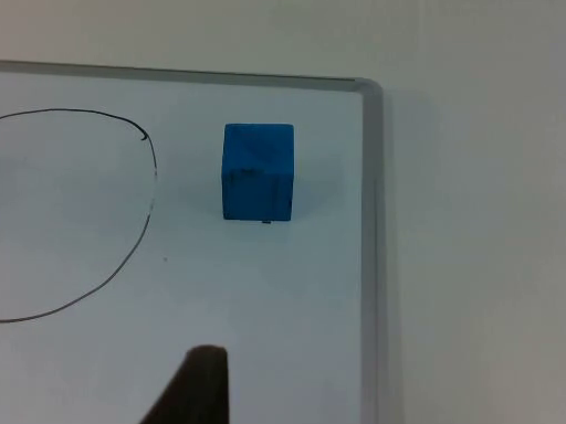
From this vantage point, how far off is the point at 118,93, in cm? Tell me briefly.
Its depth is about 58.6 cm.
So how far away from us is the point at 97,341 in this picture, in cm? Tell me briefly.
It's roughly 42.6 cm from the lens.
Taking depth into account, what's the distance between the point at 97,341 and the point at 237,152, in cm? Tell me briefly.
~15.5 cm
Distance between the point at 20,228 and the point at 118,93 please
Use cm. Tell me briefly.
Around 16.1 cm, point to point.
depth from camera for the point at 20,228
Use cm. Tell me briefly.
That's 48.5 cm.
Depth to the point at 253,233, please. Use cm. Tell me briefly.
Maybe 48.5 cm.
